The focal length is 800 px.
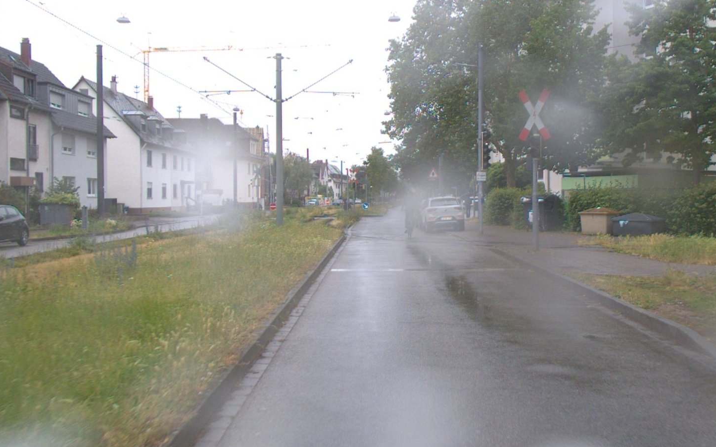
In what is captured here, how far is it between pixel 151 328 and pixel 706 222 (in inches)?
893

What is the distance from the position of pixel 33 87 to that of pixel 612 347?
49228mm

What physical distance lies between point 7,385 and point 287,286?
721 centimetres

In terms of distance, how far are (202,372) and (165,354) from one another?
2.71 feet

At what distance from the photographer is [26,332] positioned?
7.48m

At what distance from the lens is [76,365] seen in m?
5.88

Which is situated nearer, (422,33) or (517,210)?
(517,210)

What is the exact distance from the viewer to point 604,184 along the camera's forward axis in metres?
31.9

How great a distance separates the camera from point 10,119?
45901 millimetres

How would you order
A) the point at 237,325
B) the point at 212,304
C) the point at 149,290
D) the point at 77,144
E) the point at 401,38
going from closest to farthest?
the point at 237,325 < the point at 212,304 < the point at 149,290 < the point at 77,144 < the point at 401,38

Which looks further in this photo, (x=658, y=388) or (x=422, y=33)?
(x=422, y=33)

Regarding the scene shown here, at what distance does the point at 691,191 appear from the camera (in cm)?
2574

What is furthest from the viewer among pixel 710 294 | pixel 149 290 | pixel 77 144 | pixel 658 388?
pixel 77 144

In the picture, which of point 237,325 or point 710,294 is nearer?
point 237,325

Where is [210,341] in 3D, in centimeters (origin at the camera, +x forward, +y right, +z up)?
(686, -123, -94)

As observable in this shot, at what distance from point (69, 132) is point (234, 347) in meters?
51.9

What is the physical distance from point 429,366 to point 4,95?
1715 inches

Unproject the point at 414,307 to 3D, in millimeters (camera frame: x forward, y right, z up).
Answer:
(11343, 798, -1129)

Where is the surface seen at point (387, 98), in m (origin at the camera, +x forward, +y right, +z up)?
(60.17, 2.21, 8.97)

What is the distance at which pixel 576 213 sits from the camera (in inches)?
1185

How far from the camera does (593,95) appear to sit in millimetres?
35654

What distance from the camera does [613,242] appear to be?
24.3 m

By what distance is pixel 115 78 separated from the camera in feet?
266
